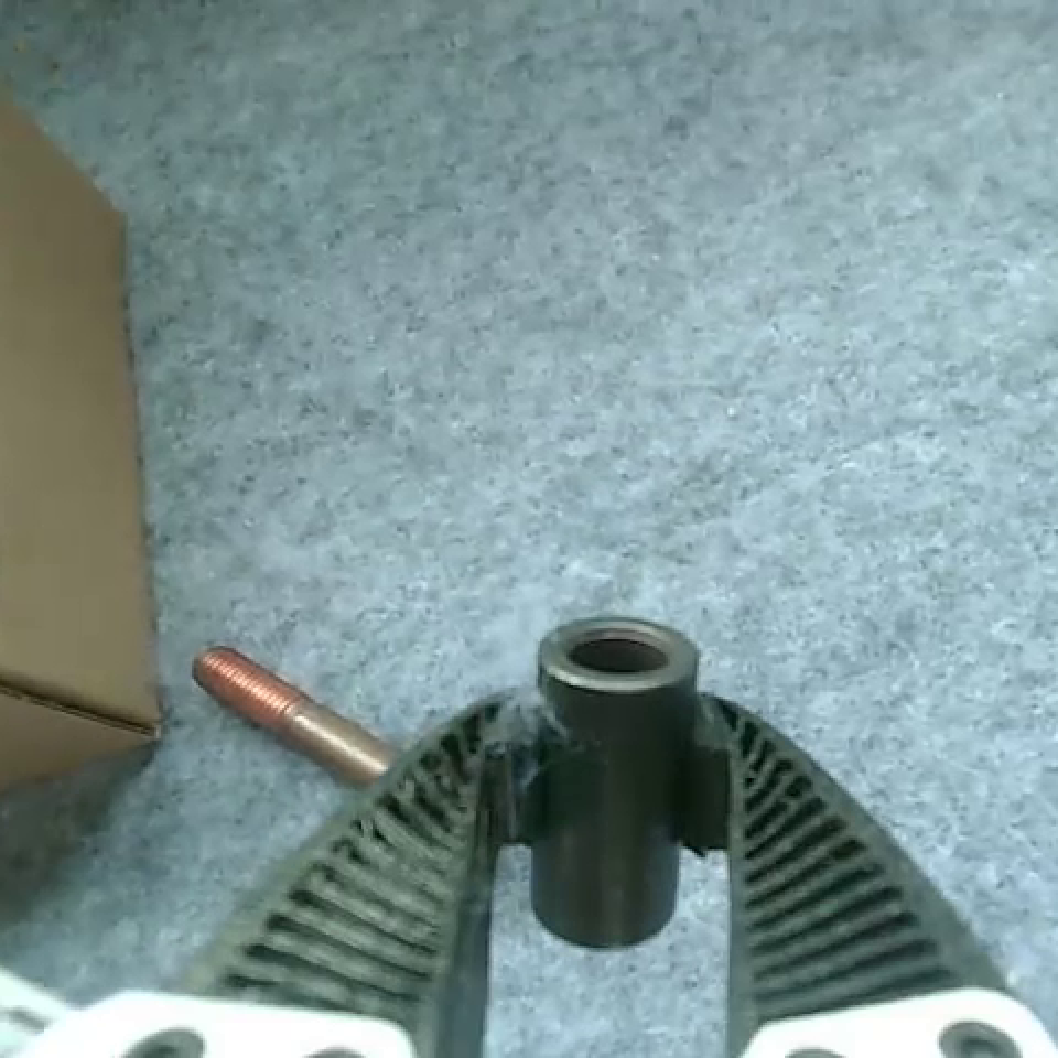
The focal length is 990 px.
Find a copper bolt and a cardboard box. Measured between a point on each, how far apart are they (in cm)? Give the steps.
Copper bolt: at (254, 693), depth ≈ 19.9 cm
Cardboard box: at (42, 662), depth ≈ 17.6 cm
Difference in the image plane ≈ 2.9 cm
Depth difference = 19.9 - 17.6 = 2.3 cm
Total distance = sqrt(difference in the image plane^2 + depth difference^2) = sqrt(2.9^2 + 2.3^2) = 3.7 cm
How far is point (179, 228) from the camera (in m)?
0.261
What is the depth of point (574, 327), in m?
0.227
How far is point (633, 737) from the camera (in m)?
0.111
